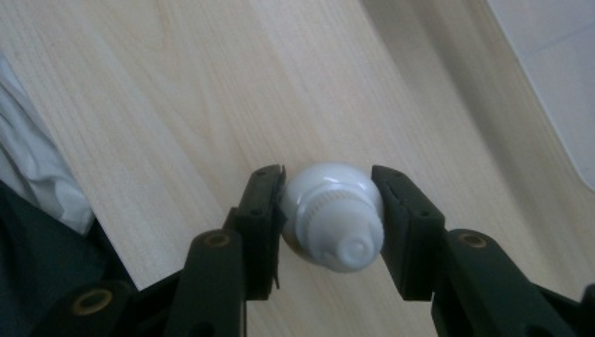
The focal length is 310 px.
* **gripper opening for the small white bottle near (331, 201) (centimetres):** 2.5
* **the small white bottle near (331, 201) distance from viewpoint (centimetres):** 7.6
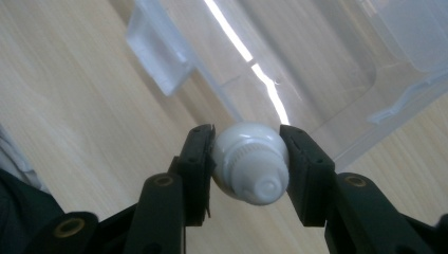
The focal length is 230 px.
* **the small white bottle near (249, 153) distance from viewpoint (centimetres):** 7.6
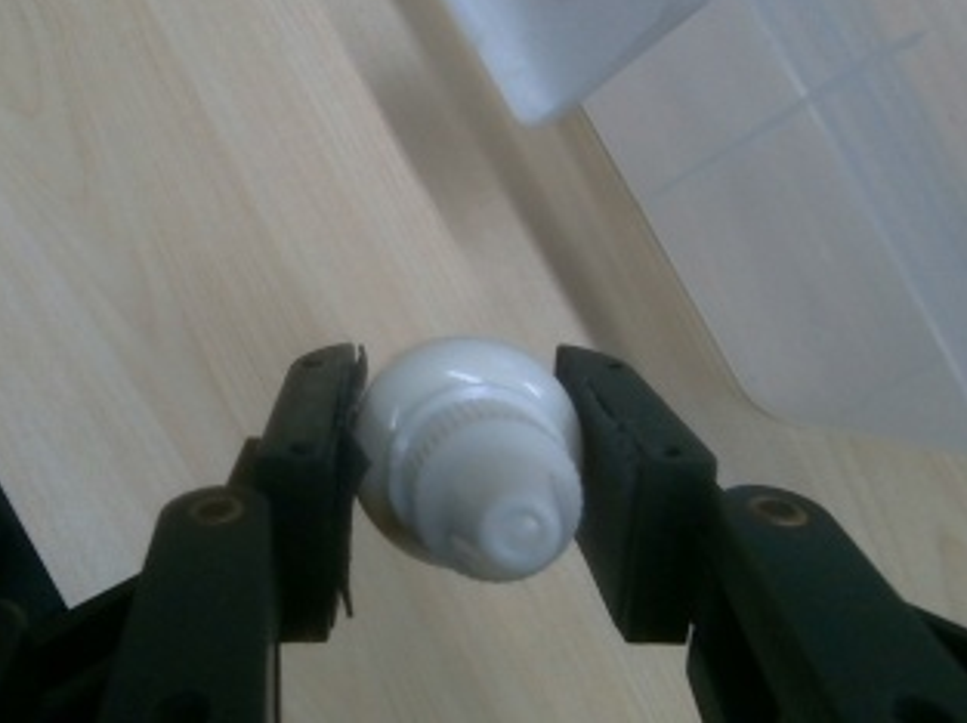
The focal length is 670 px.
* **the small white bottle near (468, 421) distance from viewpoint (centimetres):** 7.8
